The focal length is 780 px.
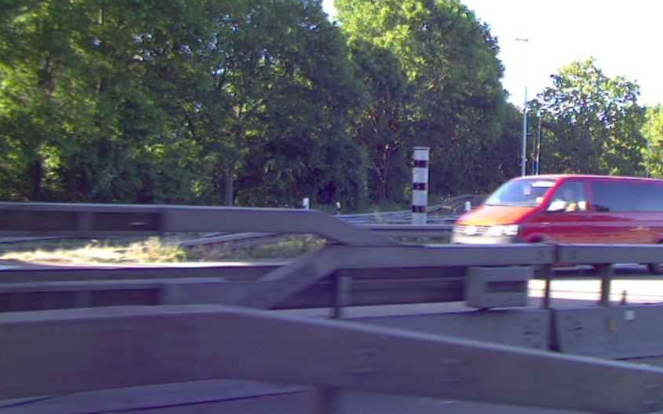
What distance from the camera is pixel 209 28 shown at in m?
28.9

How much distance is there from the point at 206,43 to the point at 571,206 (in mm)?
19685

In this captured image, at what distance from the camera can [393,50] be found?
45.4 m

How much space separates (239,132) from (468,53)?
2116 centimetres

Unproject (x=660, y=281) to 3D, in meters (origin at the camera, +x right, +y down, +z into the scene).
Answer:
(5.41, 1.17, 12.44)

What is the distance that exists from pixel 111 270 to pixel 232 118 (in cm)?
3050

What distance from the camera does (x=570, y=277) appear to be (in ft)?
41.9

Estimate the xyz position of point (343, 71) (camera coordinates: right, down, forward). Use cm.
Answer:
(62, -604, 3593)

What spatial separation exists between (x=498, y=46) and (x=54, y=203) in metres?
56.8

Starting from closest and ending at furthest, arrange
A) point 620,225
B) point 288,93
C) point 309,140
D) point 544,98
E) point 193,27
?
point 620,225, point 193,27, point 288,93, point 309,140, point 544,98

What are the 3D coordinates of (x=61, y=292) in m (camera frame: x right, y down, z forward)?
(-1.65, 0.50, 4.90)

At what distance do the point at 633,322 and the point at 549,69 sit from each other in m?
68.5

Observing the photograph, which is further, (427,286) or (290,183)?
(290,183)

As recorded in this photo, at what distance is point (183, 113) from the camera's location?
126 ft

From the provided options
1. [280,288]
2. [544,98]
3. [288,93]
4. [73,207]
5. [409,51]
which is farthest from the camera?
[544,98]

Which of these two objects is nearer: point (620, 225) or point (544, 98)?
point (620, 225)

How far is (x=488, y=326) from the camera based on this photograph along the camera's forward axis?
20.2ft

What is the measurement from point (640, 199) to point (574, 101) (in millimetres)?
60831

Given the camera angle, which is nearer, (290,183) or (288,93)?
(288,93)

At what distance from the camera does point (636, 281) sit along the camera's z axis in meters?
12.2

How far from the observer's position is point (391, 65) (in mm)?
45228

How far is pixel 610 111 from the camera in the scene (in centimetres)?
7108

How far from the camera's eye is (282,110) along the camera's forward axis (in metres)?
35.1
